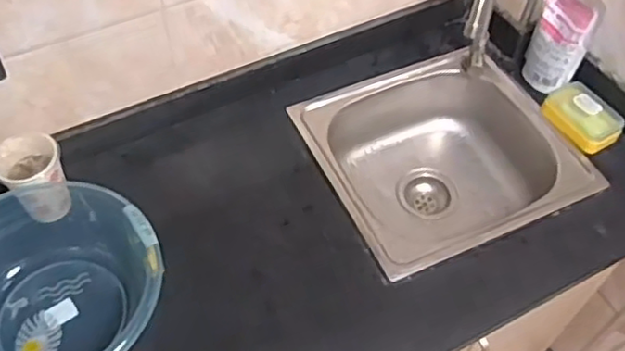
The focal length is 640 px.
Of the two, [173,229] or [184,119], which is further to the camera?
[184,119]

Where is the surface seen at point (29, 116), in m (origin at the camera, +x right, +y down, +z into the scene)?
(-0.413, -0.086, 0.922)

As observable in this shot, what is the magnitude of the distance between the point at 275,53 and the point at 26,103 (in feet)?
1.330

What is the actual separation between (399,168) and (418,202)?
7.5 cm

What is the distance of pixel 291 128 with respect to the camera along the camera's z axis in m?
1.071

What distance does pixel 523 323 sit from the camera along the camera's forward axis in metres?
1.582

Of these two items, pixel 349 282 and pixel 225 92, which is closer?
pixel 349 282

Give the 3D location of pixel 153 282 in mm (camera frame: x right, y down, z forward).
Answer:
(-203, 136, 811)

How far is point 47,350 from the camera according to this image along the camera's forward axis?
838mm

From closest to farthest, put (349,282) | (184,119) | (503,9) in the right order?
(349,282) < (184,119) < (503,9)

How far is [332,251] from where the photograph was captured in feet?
3.049

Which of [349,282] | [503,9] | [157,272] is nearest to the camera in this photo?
[157,272]

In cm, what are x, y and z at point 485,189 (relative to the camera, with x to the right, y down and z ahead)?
(32.9, 2.6, 121.3)

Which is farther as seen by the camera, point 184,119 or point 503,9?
point 503,9

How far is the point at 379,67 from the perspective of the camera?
1.200 meters

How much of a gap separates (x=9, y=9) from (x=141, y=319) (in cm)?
42.1

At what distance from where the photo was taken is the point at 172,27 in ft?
3.082

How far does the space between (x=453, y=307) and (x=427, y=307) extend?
0.117 feet

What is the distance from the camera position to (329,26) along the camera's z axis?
1.105 metres

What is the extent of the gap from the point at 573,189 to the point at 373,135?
40.0 centimetres

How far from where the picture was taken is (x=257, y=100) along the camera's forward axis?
3.531 feet

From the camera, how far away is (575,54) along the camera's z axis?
42.15 inches

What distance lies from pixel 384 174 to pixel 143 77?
1.561 ft
